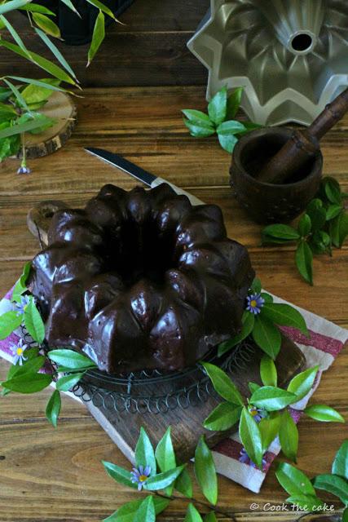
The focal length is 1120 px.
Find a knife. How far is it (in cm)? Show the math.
Position in the image: (138, 172)
Opposite edges: (85, 148), (203, 204)
Size in pixels = √((203 − 85)² + (204 − 148)²) = 131 px
True size ≈ 15.2 cm
Distance = focal length × true size ÷ size in pixels = 1120 × 15.2 ÷ 131 = 130.0 cm
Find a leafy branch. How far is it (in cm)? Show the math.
Position in the image: (219, 119)
Opposite edges: (183, 121), (258, 125)
Size in pixels = √((258 − 183)² + (125 − 121)²) = 75 px
True size ≈ 9.0 cm
Distance = focal length × true size ÷ size in pixels = 1120 × 9.0 ÷ 75 = 134.4 cm
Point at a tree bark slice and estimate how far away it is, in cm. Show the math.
Position in the image: (55, 132)
Opposite edges: (33, 158), (70, 97)
Size in pixels = √((70 − 33)² + (158 − 97)²) = 71 px
True size ≈ 8.6 cm
Distance = focal length × true size ÷ size in pixels = 1120 × 8.6 ÷ 71 = 135.7 cm
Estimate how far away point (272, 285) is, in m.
1.212
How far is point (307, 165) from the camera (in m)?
1.223
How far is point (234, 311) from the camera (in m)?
1.040
